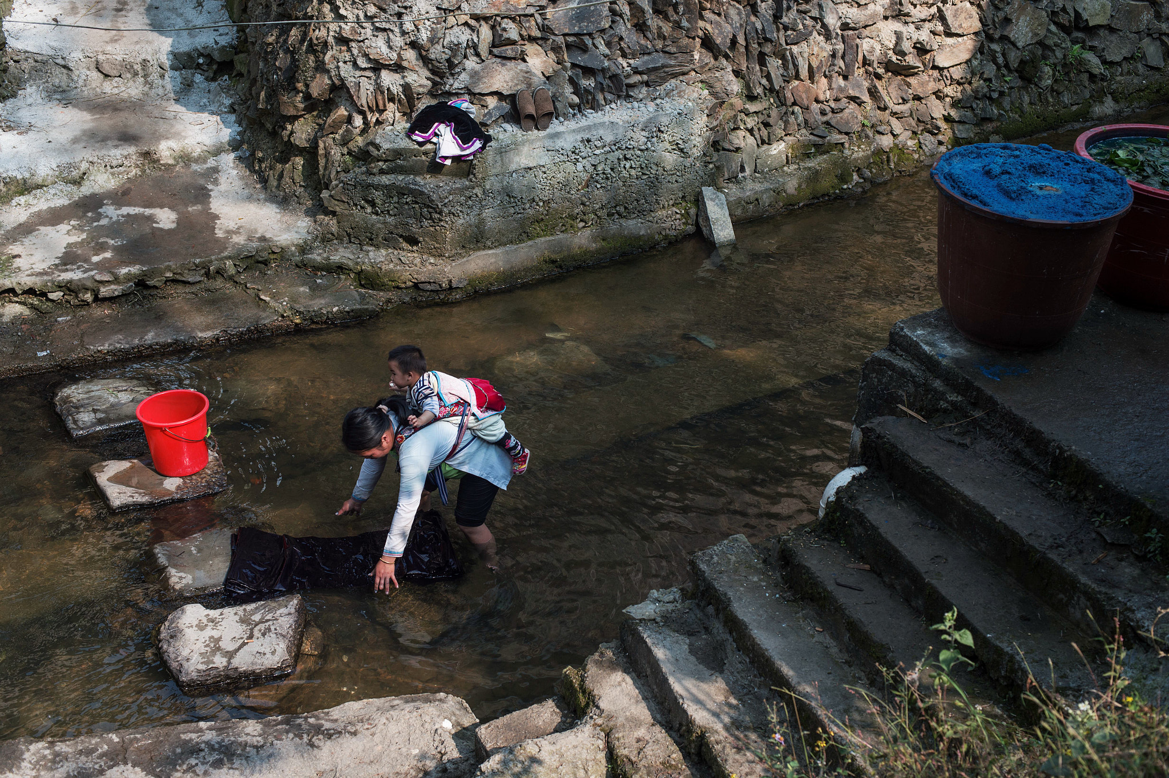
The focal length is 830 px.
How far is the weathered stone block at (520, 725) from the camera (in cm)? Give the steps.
Opposite edges: (476, 746), (570, 710)
Real size ~ 35.5 cm
Apparent size = sqrt((570 - 476)**2 + (746 - 710)**2) = 101 px
Depth = focal length * real size / apparent size = 830 * 35.5 / 101 = 291.7 cm
